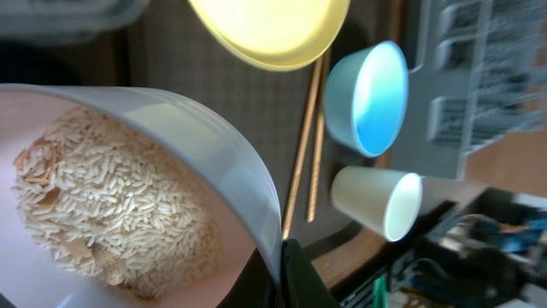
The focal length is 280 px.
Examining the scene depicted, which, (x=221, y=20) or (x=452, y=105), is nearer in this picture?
(x=221, y=20)

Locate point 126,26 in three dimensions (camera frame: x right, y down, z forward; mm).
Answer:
(-101, -86, 185)

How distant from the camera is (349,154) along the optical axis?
0.363 meters

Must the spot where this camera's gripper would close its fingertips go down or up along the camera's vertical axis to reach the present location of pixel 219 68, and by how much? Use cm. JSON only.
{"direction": "up", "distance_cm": 10.6}

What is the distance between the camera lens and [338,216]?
37.5 centimetres

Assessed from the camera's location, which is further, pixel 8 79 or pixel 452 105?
pixel 452 105

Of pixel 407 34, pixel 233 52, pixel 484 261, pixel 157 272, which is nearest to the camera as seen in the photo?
pixel 157 272

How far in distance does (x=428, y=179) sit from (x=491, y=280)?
0.190 meters

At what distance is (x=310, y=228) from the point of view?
0.343 meters

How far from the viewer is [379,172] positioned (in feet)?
1.053

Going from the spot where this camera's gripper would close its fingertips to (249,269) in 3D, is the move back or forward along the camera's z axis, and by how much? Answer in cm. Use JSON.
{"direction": "back", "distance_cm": 2.5}

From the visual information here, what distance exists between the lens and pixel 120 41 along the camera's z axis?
18.5 cm

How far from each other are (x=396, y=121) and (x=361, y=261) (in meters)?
0.231

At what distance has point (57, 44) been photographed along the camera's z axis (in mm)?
165

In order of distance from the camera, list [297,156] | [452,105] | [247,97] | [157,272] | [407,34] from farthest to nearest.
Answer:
[407,34] → [452,105] → [297,156] → [247,97] → [157,272]

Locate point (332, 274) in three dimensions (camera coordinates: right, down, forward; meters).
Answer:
(0.079, 0.168, 0.390)

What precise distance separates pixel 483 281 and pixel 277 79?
0.435 metres

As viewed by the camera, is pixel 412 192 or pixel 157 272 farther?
pixel 412 192

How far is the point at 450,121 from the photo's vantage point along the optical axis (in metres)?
0.358

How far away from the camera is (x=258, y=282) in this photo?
64 millimetres

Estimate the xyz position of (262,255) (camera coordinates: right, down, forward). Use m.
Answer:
(-0.003, 0.025, 0.070)

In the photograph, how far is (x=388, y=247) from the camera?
486 mm

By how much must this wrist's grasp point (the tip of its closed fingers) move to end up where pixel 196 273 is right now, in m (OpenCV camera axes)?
(-0.038, 0.024, 0.040)

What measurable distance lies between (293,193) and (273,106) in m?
0.099

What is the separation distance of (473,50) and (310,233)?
289 millimetres

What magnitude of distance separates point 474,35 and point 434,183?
1.066 feet

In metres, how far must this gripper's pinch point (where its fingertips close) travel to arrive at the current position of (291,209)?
0.218
